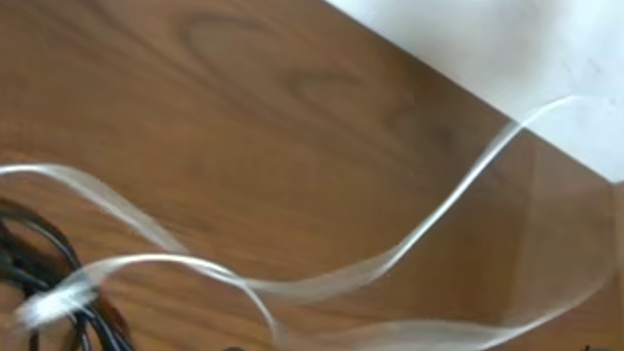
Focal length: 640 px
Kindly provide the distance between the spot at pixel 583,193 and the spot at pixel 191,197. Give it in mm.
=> 687 millimetres.
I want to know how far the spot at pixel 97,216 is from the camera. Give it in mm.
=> 451 millimetres.
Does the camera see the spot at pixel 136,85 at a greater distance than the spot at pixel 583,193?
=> No.
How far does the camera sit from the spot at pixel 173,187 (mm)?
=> 492 millimetres.
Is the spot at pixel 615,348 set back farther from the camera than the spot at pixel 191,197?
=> Yes.
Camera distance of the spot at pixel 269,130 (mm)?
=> 562 millimetres.
